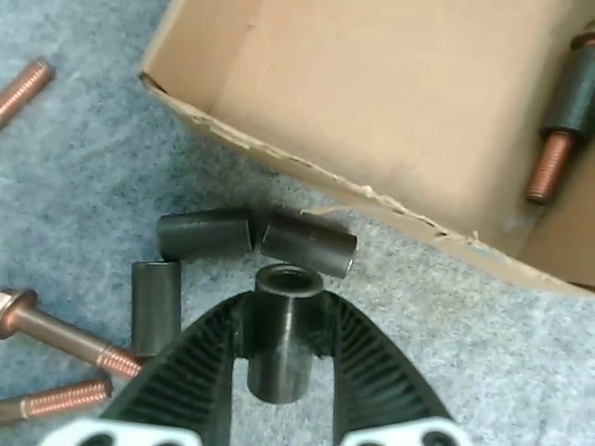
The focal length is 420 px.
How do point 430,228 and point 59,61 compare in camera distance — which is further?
point 59,61

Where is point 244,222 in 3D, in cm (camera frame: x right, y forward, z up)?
(-2.4, 15.9, 0.0)

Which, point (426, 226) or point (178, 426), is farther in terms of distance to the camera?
point (426, 226)

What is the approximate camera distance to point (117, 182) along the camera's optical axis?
176 millimetres

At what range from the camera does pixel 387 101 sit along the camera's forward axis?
0.178m

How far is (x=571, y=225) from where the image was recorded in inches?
5.94

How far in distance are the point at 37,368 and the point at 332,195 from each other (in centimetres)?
13.7

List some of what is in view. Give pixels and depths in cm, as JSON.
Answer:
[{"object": "dark sleeve", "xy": [282, 334], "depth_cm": 11.1}]

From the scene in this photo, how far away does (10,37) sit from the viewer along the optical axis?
0.181 metres

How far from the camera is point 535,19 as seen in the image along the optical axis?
7.12 inches

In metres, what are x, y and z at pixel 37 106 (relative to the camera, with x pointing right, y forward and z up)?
(-0.115, 0.178, 0.050)

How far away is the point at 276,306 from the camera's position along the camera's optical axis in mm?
109

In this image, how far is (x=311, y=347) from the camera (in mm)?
116

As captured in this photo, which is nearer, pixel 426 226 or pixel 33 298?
pixel 426 226

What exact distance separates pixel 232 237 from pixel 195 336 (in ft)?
0.204

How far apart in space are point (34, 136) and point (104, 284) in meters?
0.070

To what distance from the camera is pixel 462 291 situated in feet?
0.568

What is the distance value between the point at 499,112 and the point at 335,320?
12.2 centimetres
